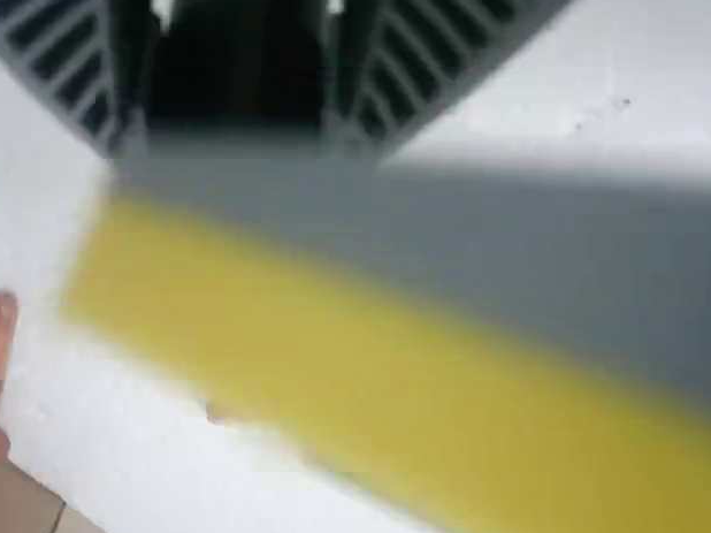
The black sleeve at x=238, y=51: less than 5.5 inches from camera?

Yes.

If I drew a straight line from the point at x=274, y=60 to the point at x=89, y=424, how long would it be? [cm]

Roughly 26.7 centimeters.

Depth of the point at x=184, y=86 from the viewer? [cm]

Roughly 8.5 centimeters.

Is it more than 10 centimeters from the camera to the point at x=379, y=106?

No.

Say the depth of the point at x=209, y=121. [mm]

Roughly 80 millimeters.

